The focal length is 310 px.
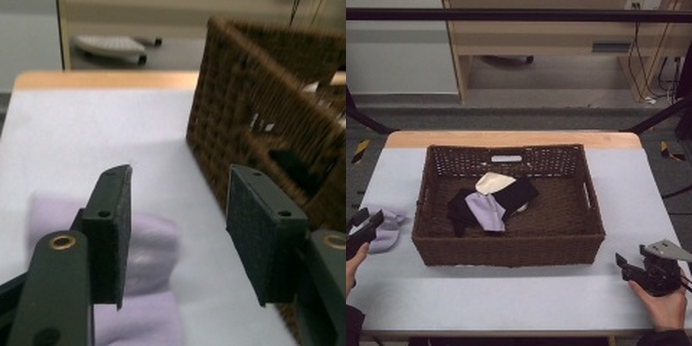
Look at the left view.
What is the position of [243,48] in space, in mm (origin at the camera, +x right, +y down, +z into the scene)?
(48, -86, 219)

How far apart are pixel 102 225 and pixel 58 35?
4.666 ft

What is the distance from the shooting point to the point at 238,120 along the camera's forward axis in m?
0.235

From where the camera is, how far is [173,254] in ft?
0.699

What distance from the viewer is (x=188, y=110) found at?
0.387 m

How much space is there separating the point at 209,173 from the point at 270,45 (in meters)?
0.130

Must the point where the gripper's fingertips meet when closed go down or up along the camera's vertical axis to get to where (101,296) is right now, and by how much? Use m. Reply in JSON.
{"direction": "down", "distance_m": 0.023}

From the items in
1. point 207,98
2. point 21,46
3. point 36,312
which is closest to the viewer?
point 36,312

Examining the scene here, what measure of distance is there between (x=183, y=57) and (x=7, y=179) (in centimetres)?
200.3

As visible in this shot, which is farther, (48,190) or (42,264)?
(48,190)

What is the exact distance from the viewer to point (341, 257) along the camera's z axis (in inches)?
2.54

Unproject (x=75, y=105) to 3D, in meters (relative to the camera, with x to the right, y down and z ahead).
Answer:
(-0.115, -0.079, 0.362)

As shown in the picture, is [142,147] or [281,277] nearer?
[281,277]

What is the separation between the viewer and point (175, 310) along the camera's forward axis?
0.199 m

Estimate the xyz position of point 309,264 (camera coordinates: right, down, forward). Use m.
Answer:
(0.029, 0.020, 0.069)

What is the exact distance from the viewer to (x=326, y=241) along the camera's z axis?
70 mm

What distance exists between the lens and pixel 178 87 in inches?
17.93

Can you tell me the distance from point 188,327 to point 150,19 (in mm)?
1410

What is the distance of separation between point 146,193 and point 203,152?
6.7cm

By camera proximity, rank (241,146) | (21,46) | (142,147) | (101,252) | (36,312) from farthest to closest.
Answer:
1. (21,46)
2. (142,147)
3. (241,146)
4. (101,252)
5. (36,312)

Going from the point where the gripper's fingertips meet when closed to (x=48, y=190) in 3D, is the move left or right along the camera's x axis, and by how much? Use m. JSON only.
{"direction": "left", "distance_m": 0.106}

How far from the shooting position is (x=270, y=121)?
0.645ft

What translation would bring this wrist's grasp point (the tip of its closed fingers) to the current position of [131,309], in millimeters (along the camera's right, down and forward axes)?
(-27, 78, 81)

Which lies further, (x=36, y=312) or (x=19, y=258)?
(x=19, y=258)

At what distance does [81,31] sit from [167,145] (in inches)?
47.67

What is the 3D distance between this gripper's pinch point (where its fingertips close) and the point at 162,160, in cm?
19.5

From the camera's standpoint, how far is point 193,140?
1.035ft
